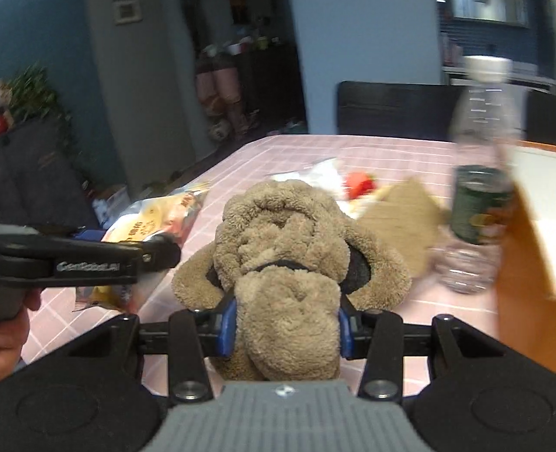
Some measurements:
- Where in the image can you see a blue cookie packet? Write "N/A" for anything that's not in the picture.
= N/A
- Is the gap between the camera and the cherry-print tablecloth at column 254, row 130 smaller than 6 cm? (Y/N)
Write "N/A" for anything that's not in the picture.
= N/A
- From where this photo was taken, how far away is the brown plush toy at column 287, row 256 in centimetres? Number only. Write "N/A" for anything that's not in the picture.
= 13.7
